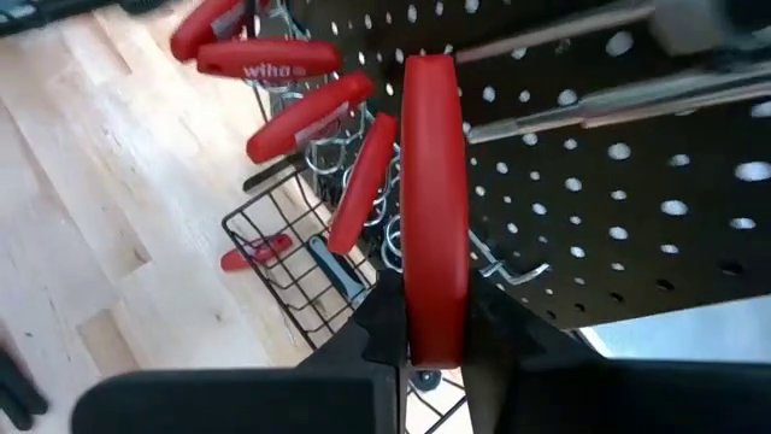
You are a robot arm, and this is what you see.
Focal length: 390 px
How big a vertical shift, in the gripper's own frame, aims the gripper at the red-handled screwdriver (metres)? No need to be exact. Leave out the unit. Count up as positive.
0.03
Checking: how far is the red-handled screwdriver from my camera right now (metres)? No need to be exact. Leave out the unit.
0.09
